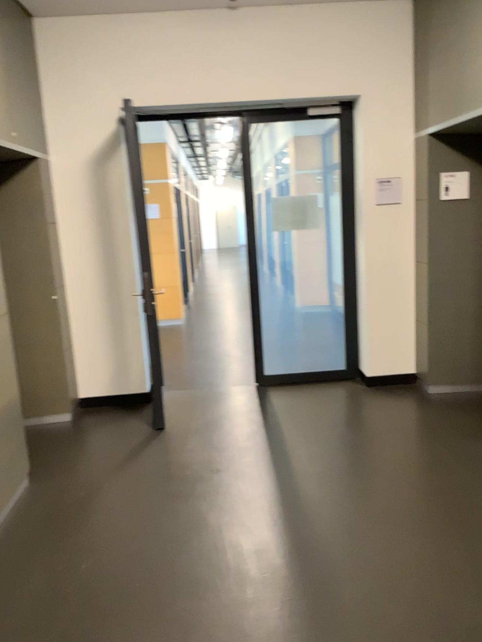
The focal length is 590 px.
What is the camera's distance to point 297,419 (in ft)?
14.8

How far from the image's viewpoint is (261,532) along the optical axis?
2.98 meters

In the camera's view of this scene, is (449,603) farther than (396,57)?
No

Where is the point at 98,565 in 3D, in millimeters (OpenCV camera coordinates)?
(-669, 1147, 2788)

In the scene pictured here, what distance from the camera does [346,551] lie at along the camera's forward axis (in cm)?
276

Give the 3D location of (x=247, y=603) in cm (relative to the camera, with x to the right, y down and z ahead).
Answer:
(3, 117, 245)

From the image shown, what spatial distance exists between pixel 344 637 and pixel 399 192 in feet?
12.0

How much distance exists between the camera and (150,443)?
13.8 feet

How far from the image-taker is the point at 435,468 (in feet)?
11.6

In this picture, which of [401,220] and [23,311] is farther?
[401,220]

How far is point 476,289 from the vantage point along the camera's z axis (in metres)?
4.70

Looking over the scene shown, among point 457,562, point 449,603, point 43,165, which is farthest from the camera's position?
point 43,165

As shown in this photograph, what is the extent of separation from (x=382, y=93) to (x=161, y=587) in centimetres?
417

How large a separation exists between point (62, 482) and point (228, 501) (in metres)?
1.10

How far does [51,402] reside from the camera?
15.7 ft

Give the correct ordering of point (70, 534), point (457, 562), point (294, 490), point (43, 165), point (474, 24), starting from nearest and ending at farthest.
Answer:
point (457, 562), point (70, 534), point (294, 490), point (474, 24), point (43, 165)

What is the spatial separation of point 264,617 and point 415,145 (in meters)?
3.73

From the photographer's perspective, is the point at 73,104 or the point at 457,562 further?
the point at 73,104

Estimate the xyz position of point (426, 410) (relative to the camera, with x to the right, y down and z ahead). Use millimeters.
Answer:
(1428, 690, 4525)

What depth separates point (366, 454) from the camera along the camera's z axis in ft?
12.5

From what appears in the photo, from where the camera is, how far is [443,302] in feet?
15.5

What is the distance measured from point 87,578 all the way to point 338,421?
2282 millimetres

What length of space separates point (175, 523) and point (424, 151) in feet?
11.0
